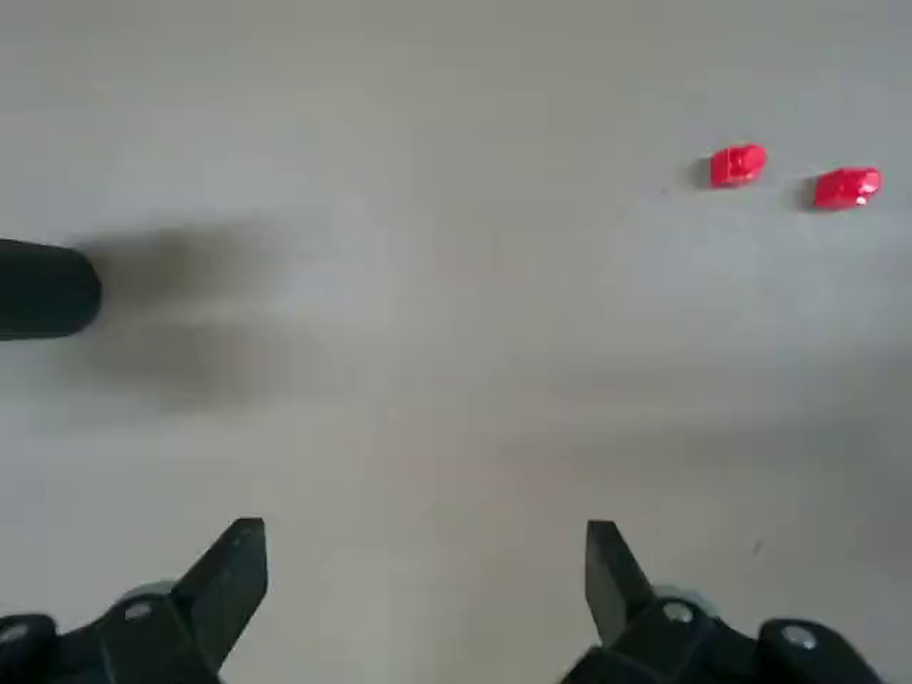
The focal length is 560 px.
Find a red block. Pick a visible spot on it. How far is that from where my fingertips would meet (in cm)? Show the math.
Where the fingertips would meet: pixel (429, 529), depth: about 15.6 cm
Red block: pixel (844, 188), depth: about 54.0 cm
Forward = object depth - fingertip depth = 54.0 - 15.6 = 38.4 cm
Right of the fingertips: about 38.9 cm
Down from the fingertips: about -21.0 cm
Distance = sqrt(forward^2 + right^2 + down^2) = sqrt(38.4^2 + 38.9^2 + (-21.0)^2) = 58.6 cm
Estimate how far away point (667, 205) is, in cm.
58.1
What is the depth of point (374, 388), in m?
0.60
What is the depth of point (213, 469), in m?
0.60
